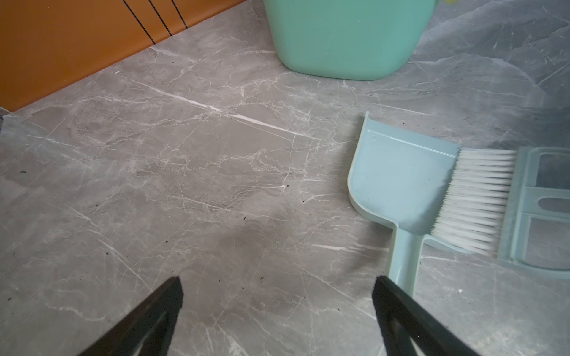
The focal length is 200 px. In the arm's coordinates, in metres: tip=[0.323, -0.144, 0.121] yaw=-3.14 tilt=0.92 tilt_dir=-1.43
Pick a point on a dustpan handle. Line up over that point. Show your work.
Dustpan handle: at (406, 244)
Where the gripper would land: (295, 282)
Gap right in the image ≈ 0.102 m
Gap up in the image ≈ 0.029 m
Image right, in the arm's axes = (cos(yaw), sin(yaw)) = (cos(-3.14), sin(-3.14)) = (-1.000, -0.002)
Image up, in the arm's axes = (-sin(yaw), cos(yaw)) = (0.002, -1.000)
Move = gap right × image right + gap up × image up = 0.102 × (-1.000, -0.002) + 0.029 × (0.002, -1.000) = (-0.102, -0.029) m
Target = tip + move = (0.323, -0.144) + (-0.102, -0.029) = (0.221, -0.173) m
Distance to move = √((-0.102)² + (-0.029)²) = 0.106 m
Already lined up (within 0.02 m)? 0.106 ≥ 0.02, so no
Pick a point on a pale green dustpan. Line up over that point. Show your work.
Pale green dustpan: at (402, 166)
Where the gripper would land: (295, 282)
Gap right in the image ≈ 0.119 m
Gap up in the image ≈ 0.103 m
Image right, in the arm's axes = (cos(yaw), sin(yaw)) = (cos(-3.14), sin(-3.14)) = (-1.000, -0.002)
Image up, in the arm's axes = (-sin(yaw), cos(yaw)) = (0.002, -1.000)
Move = gap right × image right + gap up × image up = 0.119 × (-1.000, -0.002) + 0.103 × (0.002, -1.000) = (-0.119, -0.103) m
Target = tip + move = (0.323, -0.144) + (-0.119, -0.103) = (0.204, -0.247) m
Distance to move = √((-0.119)² + (-0.103)²) = 0.157 m
Already lined up (within 0.02 m)? 0.157 ≥ 0.02, so no
